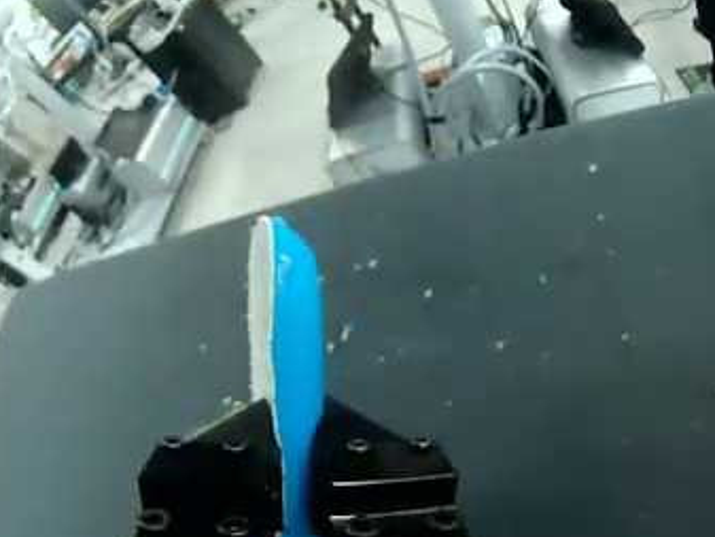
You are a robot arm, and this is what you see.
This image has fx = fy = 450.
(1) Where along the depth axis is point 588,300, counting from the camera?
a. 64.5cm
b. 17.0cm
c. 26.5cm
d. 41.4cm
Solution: b
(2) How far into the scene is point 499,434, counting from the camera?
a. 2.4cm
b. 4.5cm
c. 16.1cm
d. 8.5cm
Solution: c
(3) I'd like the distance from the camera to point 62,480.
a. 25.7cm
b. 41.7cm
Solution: a
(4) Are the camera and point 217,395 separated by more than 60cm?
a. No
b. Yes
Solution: a
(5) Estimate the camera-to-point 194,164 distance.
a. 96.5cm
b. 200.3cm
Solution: b
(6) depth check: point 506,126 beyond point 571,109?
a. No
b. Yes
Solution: b
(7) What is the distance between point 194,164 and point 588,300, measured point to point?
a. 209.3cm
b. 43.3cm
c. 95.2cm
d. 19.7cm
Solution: a
